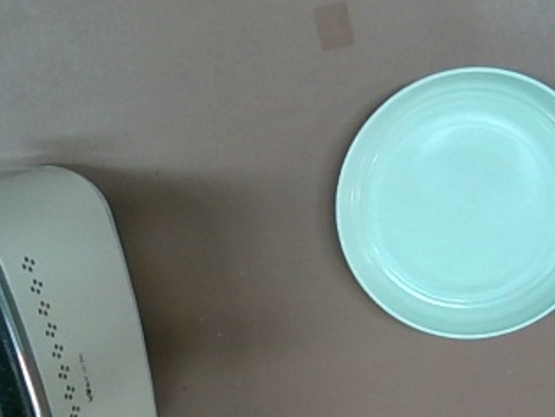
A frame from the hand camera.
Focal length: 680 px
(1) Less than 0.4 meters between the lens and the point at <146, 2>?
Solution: No
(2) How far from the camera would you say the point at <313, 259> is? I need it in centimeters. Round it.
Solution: 53
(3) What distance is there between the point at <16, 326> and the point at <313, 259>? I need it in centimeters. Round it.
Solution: 23
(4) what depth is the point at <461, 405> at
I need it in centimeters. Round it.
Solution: 54
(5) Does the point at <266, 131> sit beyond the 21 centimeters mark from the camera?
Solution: Yes
